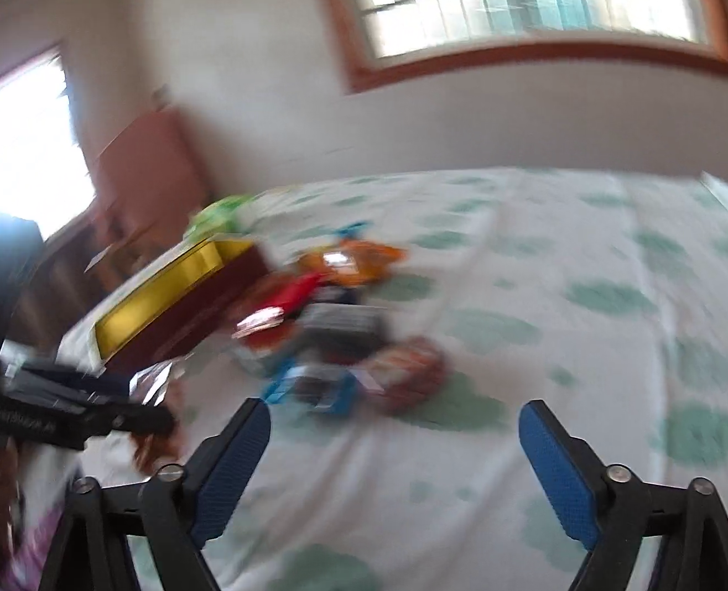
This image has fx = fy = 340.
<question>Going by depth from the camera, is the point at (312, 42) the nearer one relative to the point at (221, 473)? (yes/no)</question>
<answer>no</answer>
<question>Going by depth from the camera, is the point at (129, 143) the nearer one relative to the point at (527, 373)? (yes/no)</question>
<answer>no</answer>
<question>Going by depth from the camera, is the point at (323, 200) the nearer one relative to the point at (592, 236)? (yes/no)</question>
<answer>no</answer>
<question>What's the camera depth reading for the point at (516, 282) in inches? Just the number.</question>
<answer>10.4</answer>
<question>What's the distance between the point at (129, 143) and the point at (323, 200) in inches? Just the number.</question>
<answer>87.5</answer>
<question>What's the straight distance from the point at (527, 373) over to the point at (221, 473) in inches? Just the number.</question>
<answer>6.9</answer>
